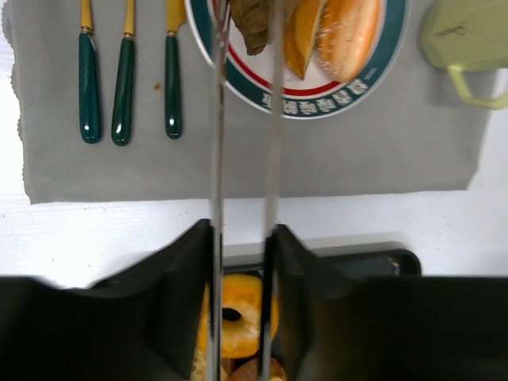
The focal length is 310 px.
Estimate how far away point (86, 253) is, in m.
0.281
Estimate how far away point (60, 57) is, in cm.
23.6
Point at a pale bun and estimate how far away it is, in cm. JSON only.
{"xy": [348, 32], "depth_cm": 25.4}
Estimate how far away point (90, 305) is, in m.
0.045
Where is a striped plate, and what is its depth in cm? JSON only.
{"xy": [317, 104], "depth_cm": 28.3}
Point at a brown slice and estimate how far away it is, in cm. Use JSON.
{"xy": [254, 27], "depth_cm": 23.9}
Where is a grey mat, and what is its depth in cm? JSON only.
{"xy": [317, 159], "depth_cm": 31.0}
